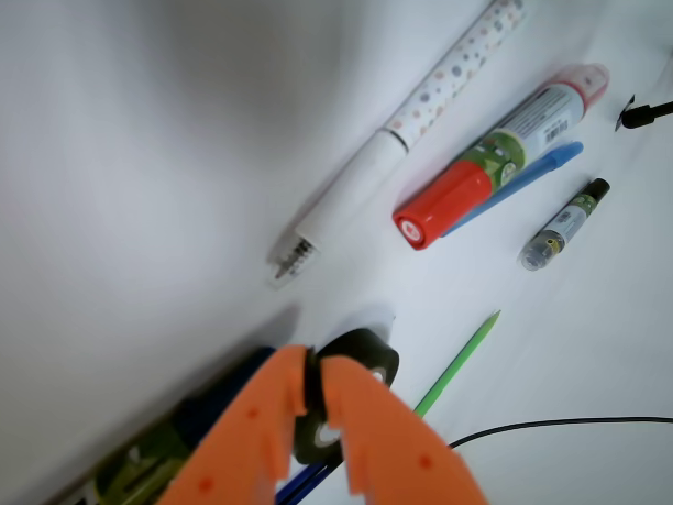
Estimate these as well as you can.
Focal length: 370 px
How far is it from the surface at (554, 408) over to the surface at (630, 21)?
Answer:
62.4 centimeters
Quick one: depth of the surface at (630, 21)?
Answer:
20.9 centimeters
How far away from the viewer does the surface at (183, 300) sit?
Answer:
9.1 centimeters
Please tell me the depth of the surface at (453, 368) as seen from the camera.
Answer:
32.9 centimeters
